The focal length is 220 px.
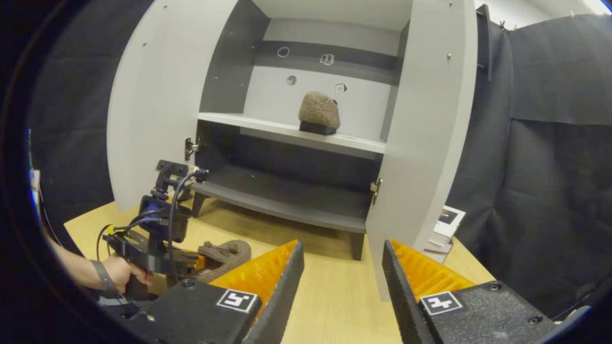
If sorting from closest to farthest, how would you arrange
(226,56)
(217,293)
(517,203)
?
(217,293)
(226,56)
(517,203)

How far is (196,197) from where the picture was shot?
50.9 centimetres

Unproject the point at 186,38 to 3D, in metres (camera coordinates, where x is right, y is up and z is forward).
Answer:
(-0.275, 0.306, 0.309)

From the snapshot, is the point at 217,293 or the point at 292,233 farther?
the point at 292,233

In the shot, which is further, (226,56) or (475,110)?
(475,110)

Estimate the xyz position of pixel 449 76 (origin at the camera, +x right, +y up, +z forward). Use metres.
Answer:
(0.135, 0.104, 0.150)

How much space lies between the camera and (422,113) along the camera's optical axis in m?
0.220

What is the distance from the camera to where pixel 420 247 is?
179 millimetres

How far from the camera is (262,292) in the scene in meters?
0.088

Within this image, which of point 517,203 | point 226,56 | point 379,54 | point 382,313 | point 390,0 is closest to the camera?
point 382,313

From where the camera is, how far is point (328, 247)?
19.43 inches

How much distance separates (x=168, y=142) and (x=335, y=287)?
18.98 inches

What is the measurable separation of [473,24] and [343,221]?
42.9 centimetres

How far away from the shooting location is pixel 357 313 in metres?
0.292

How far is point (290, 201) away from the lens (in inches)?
19.12

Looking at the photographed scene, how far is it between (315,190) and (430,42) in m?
0.476

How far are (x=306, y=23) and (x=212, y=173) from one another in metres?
0.655

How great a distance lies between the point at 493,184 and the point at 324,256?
1004mm

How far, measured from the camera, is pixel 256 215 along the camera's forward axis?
23.55 inches

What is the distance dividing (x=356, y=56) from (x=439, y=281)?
71.6 centimetres

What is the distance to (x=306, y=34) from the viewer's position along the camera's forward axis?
603mm

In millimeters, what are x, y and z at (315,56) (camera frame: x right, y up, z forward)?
(16, 436, 620)

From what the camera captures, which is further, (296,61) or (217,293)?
(296,61)
